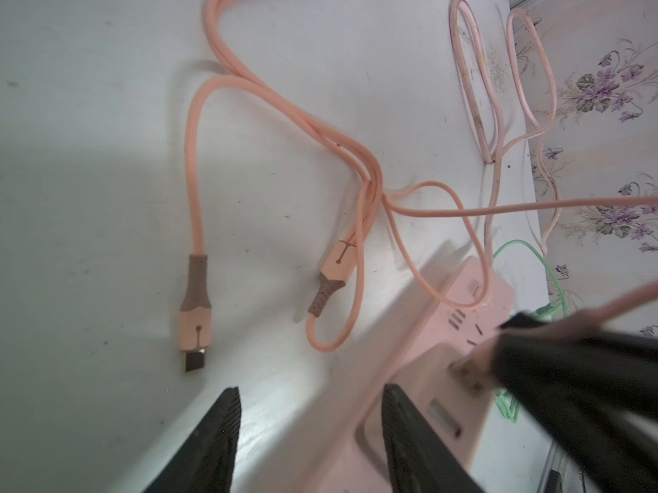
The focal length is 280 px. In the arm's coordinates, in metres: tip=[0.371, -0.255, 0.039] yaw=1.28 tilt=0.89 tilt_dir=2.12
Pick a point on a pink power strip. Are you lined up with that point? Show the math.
Pink power strip: pixel (439, 322)
Where the gripper would land if lowered straight down: (266, 376)
Error right in the picture ≈ 0.112 m
Error up in the picture ≈ 0.015 m
Picture right, in the arm's axes = (cos(yaw), sin(yaw)) = (cos(1.28), sin(1.28)) = (0.287, 0.958)
Picture up, in the arm's axes = (-sin(yaw), cos(yaw)) = (-0.958, 0.287)
Move = error right · picture right + error up · picture up = 0.112 · (0.287, 0.958) + 0.015 · (-0.958, 0.287) = (0.018, 0.112) m
Goal = tip + move = (0.371, -0.255) + (0.018, 0.112) = (0.389, -0.143) m
Distance to move = √(0.018² + 0.112²) = 0.113 m
Lined up (within 0.02 m)? 0.113 ≥ 0.02, so no
